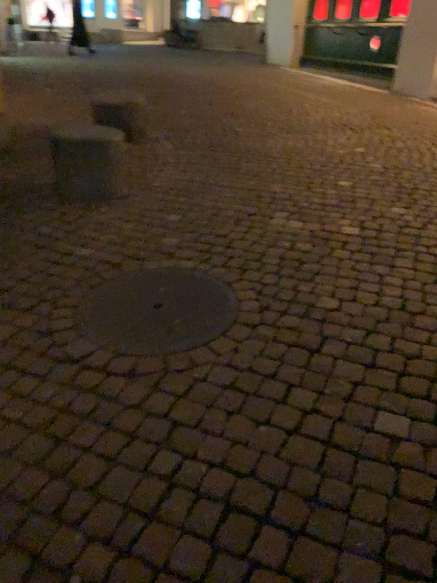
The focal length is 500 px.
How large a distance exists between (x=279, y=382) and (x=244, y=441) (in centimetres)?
31

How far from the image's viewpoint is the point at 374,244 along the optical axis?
2.85m

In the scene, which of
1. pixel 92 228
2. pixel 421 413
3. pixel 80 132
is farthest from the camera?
pixel 80 132

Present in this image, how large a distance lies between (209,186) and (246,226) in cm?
79

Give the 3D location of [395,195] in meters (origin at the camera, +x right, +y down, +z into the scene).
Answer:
(1.27, -0.69, 3.58)

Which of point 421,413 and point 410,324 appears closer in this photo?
point 421,413

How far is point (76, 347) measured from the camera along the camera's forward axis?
2.02 metres

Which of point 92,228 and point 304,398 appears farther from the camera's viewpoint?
point 92,228

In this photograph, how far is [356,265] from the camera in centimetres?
262

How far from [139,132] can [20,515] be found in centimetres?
417

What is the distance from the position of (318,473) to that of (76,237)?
204 centimetres

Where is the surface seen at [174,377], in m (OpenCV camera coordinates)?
(-0.16, 0.32, 1.86)

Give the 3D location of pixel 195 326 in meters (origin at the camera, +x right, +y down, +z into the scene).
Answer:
(-0.10, 0.15, 2.14)

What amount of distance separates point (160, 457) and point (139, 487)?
4.7 inches

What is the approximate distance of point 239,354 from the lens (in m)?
1.97

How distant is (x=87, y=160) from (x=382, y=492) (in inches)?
111

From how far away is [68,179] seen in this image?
3.51 meters

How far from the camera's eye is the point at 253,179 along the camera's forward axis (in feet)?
12.7

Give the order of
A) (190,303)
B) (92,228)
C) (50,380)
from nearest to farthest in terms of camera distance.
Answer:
(50,380) → (190,303) → (92,228)

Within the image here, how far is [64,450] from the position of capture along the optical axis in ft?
5.14

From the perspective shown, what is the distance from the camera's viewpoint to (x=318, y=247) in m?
2.83

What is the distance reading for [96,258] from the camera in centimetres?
270

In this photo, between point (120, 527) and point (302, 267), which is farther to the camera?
point (302, 267)
